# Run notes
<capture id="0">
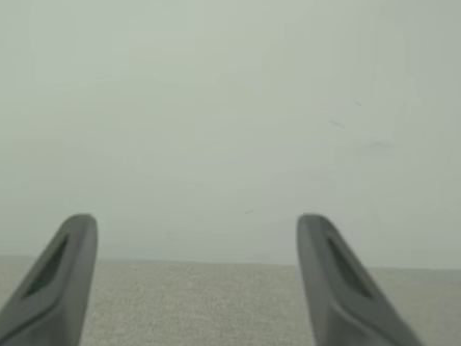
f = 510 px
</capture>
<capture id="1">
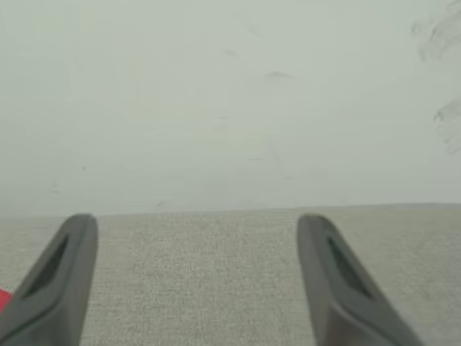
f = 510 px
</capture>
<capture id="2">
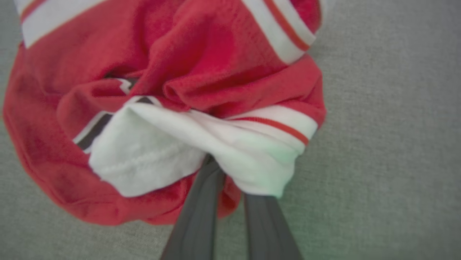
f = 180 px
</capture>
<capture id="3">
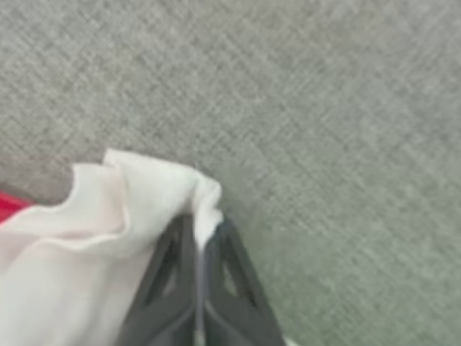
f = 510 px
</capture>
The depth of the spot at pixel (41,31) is 85 mm.
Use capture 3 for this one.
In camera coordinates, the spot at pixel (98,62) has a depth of 88 mm.
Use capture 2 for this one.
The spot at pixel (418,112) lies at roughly 120 mm from the camera.
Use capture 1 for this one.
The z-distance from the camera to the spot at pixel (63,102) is 570 mm.
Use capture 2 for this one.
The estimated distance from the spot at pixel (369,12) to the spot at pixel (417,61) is 60 mm.
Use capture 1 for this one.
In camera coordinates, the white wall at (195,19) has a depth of 549 mm.
